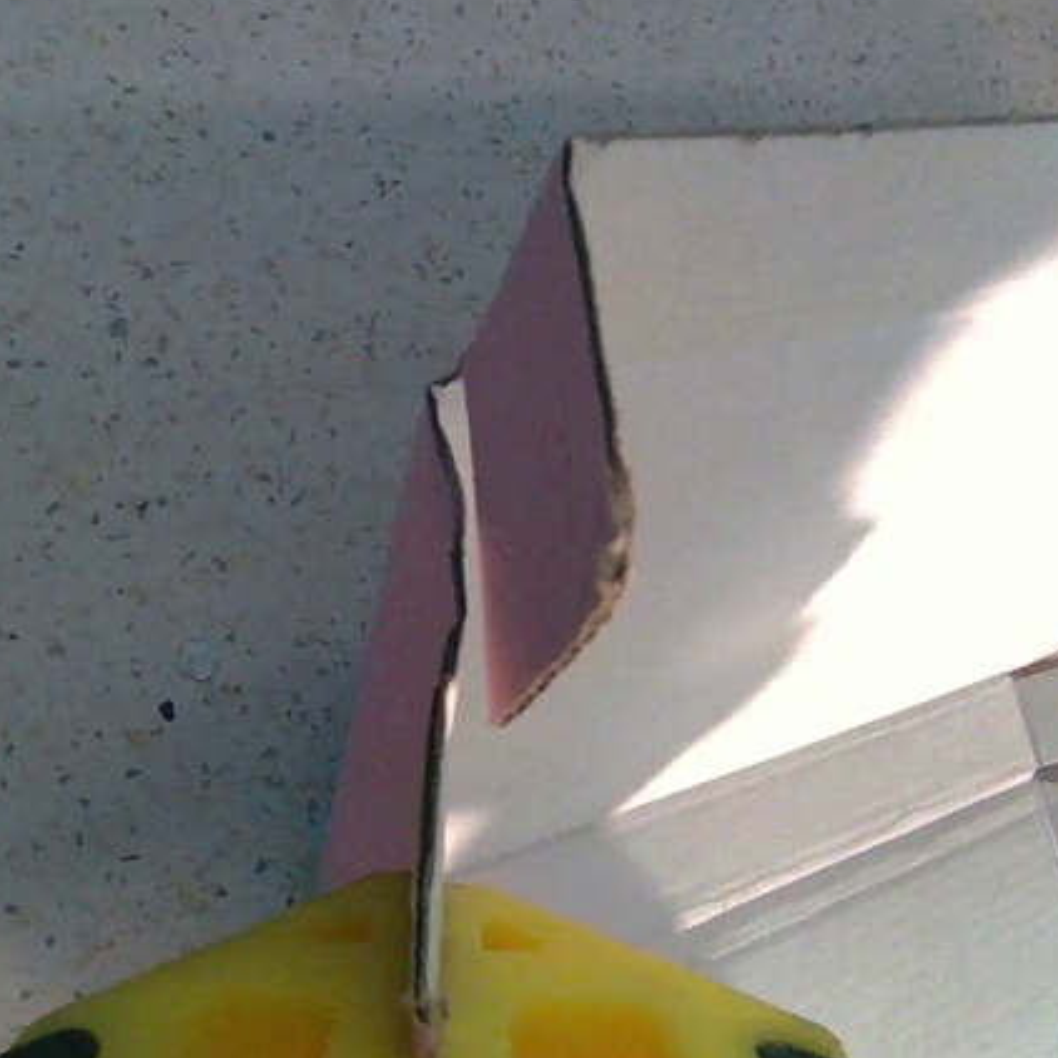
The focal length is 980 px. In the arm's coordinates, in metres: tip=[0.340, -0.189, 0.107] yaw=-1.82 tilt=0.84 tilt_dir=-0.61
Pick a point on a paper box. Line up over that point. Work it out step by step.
Paper box: pixel (816, 437)
Where the gripper would land: (235, 911)
Offset right in the picture ≈ 0.056 m
Offset up in the picture ≈ 0.063 m
Picture right, in the arm's axes = (cos(yaw), sin(yaw)) = (cos(-1.82), sin(-1.82)) = (-0.247, -0.969)
Picture up, in the arm's axes = (-sin(yaw), cos(yaw)) = (0.969, -0.247)
Move = offset right × picture right + offset up × picture up = 0.056 × (-0.247, -0.969) + 0.063 × (0.969, -0.247) = (0.047, -0.070) m
Target = tip + move = (0.340, -0.189) + (0.047, -0.070) = (0.387, -0.259) m
Distance to move = √(0.047² + (-0.070)²) = 0.084 m
Lined up before moving (within 0.02 m)? 0.084 ≥ 0.02, so no
